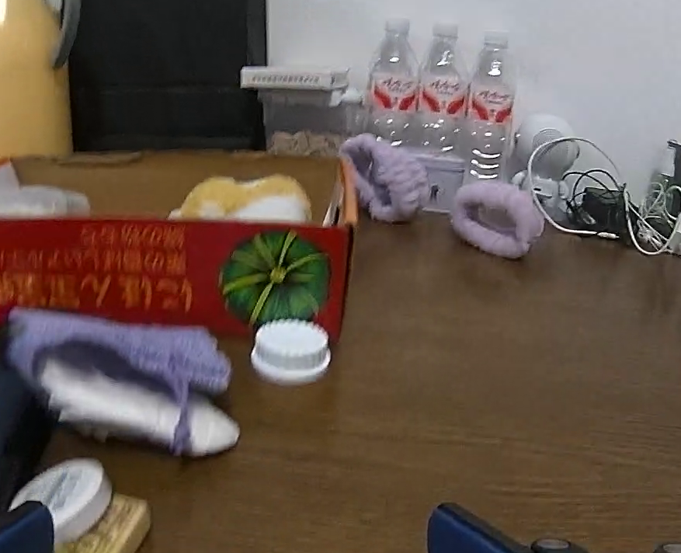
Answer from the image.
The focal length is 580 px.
What depth would a depth sensor at the camera report for the surface at (x=126, y=11), in cm? Number only. 62.6
what is distance of the surface at (x=387, y=349) to the camera
In cm, please. Number only. 32.8
Tell me how far into the scene the surface at (x=158, y=440) sits, measured from the camera. In cm, please. Number only. 20.8
What's the depth to the surface at (x=393, y=182), in cm? Number only. 56.3
Which of the surface at (x=259, y=455) or the surface at (x=470, y=255) is the shorter distance from the camera? surface at (x=259, y=455)
I'd like the distance from the camera to the surface at (x=19, y=11). In cm, please. Number only. 50.4
